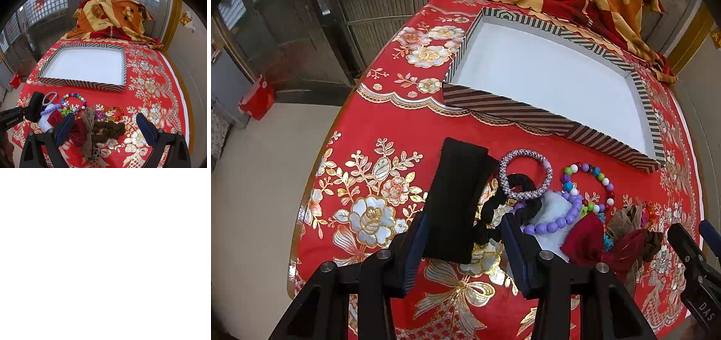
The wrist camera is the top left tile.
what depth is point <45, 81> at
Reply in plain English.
Looks like 24.3 cm.
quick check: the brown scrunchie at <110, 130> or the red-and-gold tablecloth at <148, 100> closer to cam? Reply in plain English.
The nearer one is the brown scrunchie.
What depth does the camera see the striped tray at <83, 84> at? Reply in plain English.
Maybe 22.7 cm.
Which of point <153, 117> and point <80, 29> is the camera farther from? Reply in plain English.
Point <80, 29>, I'd say.
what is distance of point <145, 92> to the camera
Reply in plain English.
Maybe 24.1 cm.
